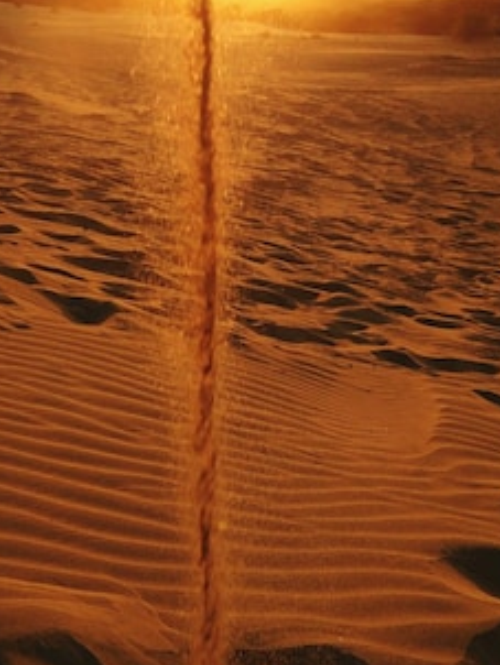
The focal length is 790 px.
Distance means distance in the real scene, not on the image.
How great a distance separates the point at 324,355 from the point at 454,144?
9561 mm

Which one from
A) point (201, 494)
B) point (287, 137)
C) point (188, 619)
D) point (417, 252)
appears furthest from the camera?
point (287, 137)

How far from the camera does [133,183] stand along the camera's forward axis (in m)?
7.76

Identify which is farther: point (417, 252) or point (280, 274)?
point (417, 252)

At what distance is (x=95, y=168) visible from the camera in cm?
817

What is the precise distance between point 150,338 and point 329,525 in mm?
1626

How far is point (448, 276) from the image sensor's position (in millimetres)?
6359

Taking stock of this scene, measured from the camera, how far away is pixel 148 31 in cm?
2636

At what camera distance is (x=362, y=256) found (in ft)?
21.7

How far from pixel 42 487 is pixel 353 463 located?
1.28 meters

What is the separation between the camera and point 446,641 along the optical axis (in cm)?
243

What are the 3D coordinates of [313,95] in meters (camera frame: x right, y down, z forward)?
(1.38, -5.12, 16.51)

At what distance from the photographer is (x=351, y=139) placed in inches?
493

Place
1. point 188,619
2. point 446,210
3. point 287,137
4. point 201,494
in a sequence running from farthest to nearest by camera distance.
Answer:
point 287,137
point 446,210
point 201,494
point 188,619

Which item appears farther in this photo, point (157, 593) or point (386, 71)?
point (386, 71)

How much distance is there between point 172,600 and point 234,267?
3.61m

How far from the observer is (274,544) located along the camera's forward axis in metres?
2.75

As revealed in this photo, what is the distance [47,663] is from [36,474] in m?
0.87

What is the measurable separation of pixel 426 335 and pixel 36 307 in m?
2.39

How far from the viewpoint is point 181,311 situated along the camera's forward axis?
4649 millimetres

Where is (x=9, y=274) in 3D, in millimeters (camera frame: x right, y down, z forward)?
(-1413, -352, 4608)

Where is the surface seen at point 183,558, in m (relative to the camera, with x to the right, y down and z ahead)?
(-0.21, 0.69, 2.59)

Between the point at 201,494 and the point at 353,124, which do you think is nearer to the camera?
the point at 201,494
